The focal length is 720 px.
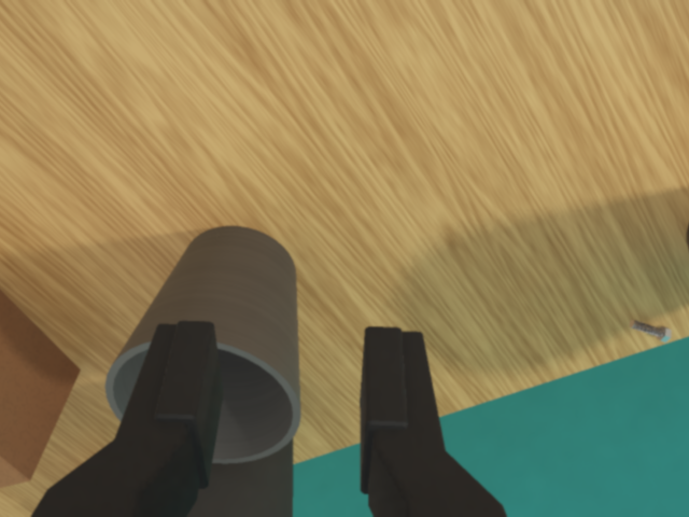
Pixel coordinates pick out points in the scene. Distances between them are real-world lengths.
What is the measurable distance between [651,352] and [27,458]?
1.383 feet

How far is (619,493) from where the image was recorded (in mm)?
472

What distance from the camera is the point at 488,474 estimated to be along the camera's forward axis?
538mm

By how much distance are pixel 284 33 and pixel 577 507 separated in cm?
37.6

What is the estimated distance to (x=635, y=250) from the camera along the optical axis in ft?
1.001

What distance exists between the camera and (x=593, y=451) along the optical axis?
1.649ft

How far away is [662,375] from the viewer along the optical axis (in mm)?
514

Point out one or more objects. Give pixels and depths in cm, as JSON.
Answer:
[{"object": "cup", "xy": [248, 324], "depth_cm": 26.0}, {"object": "bolt", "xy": [651, 330], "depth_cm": 32.8}]

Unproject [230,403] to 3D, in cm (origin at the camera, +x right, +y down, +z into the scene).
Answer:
(-4.9, 6.2, 30.8)

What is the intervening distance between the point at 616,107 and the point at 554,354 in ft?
0.434

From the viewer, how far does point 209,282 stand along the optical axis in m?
0.274

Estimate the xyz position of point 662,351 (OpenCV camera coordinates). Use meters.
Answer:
(0.229, 0.067, 0.527)

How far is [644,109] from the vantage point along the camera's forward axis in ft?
0.864

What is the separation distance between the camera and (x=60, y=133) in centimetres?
28.7

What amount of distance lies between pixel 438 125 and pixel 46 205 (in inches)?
6.76
